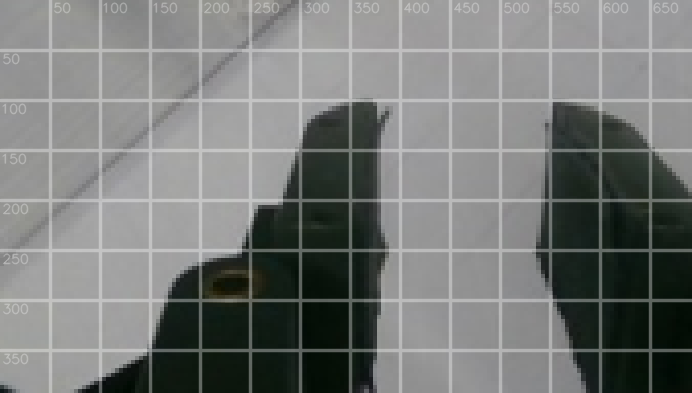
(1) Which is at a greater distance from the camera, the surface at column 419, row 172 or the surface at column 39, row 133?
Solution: the surface at column 39, row 133
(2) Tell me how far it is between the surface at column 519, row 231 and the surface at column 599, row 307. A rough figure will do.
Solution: 0.10m
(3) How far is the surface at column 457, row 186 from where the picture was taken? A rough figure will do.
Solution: 0.19m
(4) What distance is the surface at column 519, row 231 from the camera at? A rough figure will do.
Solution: 0.18m
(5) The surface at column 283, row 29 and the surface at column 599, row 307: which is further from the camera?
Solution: the surface at column 283, row 29
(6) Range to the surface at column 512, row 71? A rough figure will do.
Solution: 0.20m
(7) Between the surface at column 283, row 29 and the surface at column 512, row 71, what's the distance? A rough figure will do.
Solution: 0.07m
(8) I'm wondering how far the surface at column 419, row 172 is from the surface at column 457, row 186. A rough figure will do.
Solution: 0.01m
